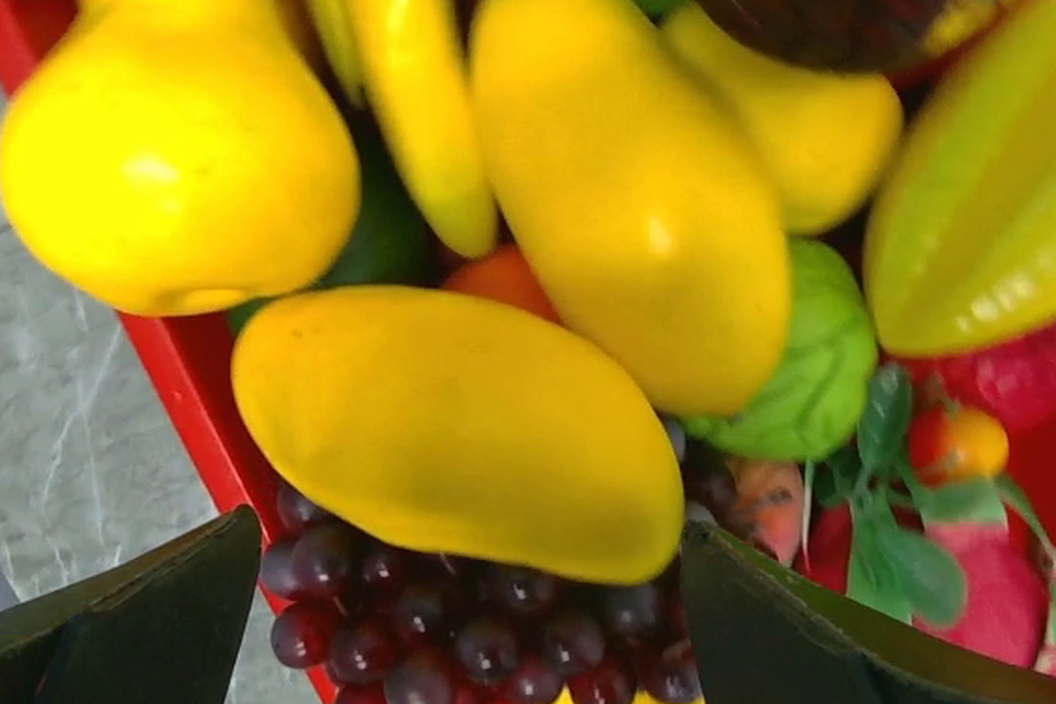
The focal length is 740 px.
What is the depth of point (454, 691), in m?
0.196
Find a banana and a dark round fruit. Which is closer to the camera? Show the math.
Banana: pixel (407, 29), depth ≈ 17.9 cm
Dark round fruit: pixel (306, 626), depth ≈ 21.5 cm
Depths: 17.9 < 21.5
Closer to the camera: banana
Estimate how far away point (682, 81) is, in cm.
16.2
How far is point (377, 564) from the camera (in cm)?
21.1
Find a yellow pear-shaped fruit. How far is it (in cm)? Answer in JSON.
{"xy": [176, 167], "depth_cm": 14.3}
